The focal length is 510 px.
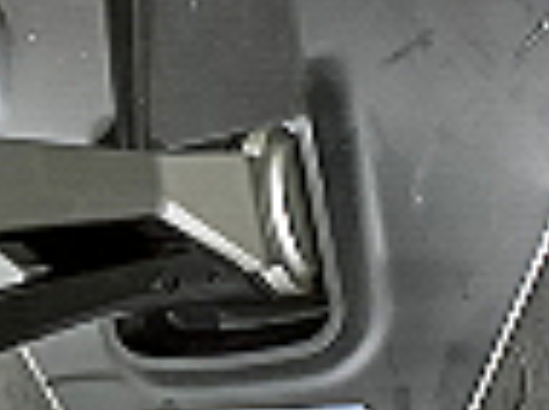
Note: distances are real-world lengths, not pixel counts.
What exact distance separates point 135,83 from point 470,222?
350 mm

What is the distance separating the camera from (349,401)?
0.390 meters

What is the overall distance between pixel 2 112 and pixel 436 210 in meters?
0.449

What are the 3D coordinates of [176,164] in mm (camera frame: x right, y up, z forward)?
(-52, 21, 276)

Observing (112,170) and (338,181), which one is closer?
(112,170)

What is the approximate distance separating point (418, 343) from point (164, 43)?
1.230ft

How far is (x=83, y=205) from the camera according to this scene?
0.740 ft

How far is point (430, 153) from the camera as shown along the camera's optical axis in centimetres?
37.6

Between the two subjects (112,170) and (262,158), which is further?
(262,158)

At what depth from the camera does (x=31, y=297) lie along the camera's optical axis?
208 millimetres

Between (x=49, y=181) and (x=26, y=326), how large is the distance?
0.188ft

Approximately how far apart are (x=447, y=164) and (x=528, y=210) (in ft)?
0.219

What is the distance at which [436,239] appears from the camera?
370 mm

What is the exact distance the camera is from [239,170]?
1.051ft

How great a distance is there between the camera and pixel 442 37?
0.380 meters

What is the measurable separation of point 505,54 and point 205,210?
9.82 inches

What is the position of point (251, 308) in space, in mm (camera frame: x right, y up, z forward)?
(-20, -94, 457)

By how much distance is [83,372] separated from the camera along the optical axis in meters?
0.490

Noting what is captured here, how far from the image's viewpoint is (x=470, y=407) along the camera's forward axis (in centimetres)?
35.5

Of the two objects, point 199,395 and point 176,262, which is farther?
point 199,395

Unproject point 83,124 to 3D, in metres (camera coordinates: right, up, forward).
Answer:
(-0.182, 0.078, 0.508)
